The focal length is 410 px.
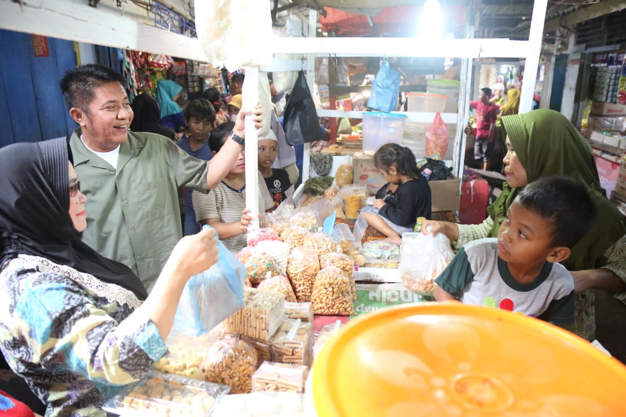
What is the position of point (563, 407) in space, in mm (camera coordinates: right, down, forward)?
(334, 266, 554)

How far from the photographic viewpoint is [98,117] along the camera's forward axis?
1890 mm

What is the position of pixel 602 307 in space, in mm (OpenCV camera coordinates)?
(1662, 571, 2384)

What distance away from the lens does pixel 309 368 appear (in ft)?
4.24

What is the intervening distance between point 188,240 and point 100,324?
0.94ft

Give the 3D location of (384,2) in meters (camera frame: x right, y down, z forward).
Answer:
(0.54, -1.54, 3.10)

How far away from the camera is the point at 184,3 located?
6.17 meters

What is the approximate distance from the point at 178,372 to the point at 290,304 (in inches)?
18.6

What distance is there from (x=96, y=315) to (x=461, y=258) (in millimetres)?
1272

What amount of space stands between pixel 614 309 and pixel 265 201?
7.65 feet

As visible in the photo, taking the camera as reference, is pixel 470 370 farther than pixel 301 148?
No

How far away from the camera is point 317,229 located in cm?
256

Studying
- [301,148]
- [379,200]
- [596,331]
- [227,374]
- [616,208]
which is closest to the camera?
[227,374]

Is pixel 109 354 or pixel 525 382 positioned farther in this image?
pixel 109 354

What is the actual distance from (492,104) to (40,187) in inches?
379

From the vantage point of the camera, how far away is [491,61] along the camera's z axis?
12.1 meters

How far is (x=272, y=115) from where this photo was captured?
4.01 metres

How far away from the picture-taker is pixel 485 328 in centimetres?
71

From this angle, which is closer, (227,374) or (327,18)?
(227,374)

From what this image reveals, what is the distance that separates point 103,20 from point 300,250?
1235mm

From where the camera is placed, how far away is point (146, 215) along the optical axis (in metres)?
2.10

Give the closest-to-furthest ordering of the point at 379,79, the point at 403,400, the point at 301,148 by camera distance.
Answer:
the point at 403,400 < the point at 379,79 < the point at 301,148

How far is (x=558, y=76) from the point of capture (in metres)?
10.1
